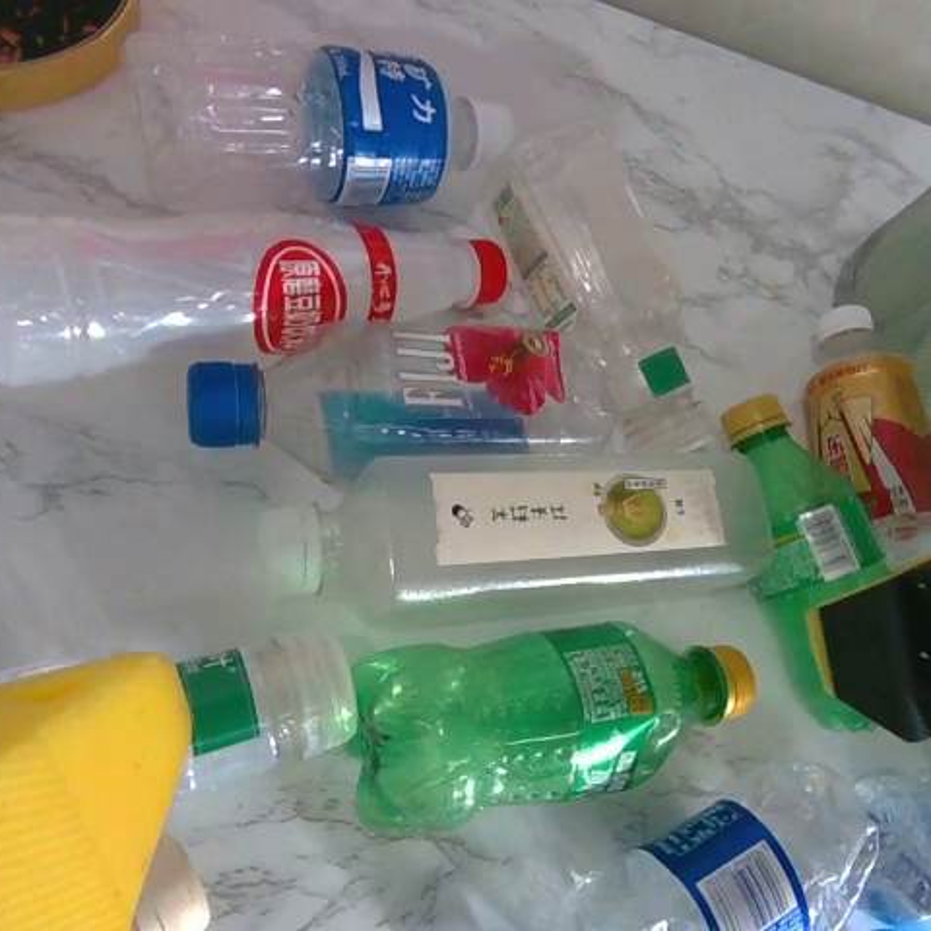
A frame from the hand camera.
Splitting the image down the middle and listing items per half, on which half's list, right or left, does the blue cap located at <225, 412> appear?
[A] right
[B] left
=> B
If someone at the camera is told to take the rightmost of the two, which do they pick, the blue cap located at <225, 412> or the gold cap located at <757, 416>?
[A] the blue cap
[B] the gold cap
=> B
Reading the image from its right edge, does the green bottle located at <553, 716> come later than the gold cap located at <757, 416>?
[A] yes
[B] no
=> A
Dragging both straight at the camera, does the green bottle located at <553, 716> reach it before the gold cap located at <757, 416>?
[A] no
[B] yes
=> B
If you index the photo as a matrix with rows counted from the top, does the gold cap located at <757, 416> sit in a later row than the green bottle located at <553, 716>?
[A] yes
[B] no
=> B
